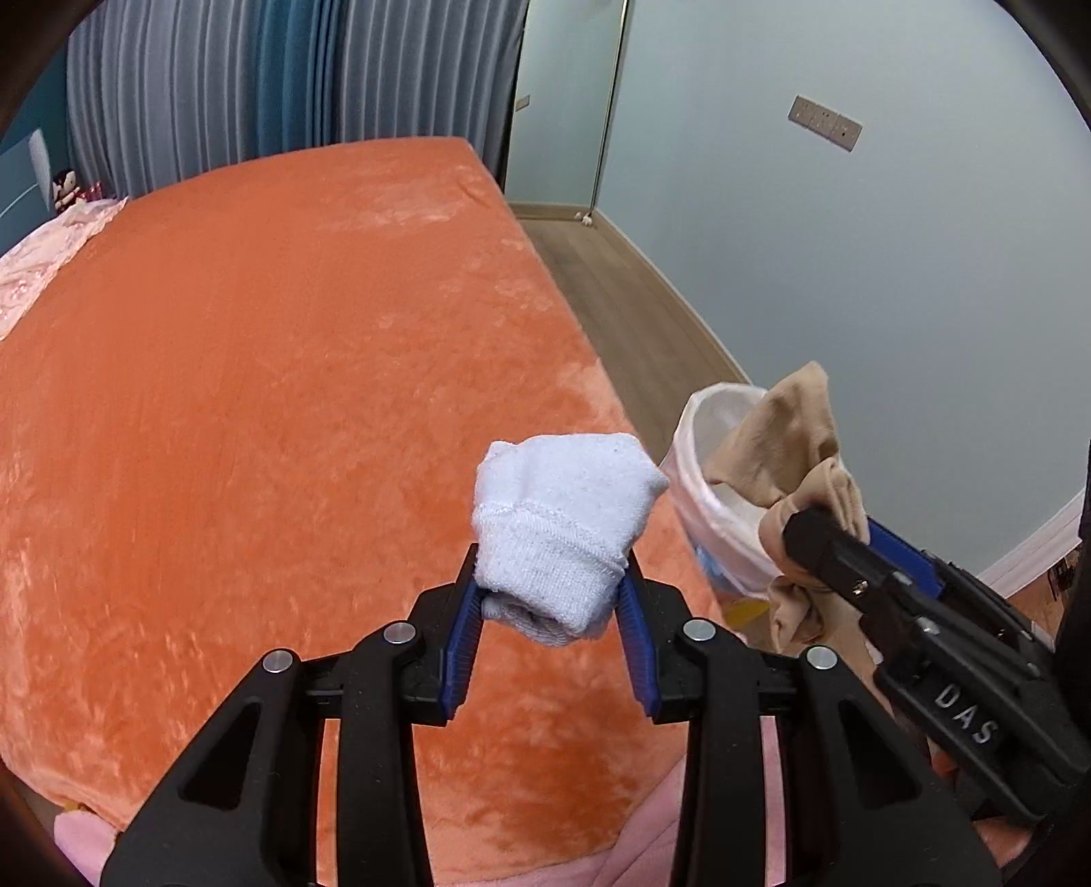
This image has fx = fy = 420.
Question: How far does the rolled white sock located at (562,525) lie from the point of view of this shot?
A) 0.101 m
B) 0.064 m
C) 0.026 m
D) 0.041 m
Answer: A

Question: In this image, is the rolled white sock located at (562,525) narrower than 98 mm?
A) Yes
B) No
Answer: A

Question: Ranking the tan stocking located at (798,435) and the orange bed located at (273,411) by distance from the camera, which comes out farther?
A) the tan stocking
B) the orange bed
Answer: B

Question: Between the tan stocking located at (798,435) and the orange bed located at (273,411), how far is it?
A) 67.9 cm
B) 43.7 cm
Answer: B

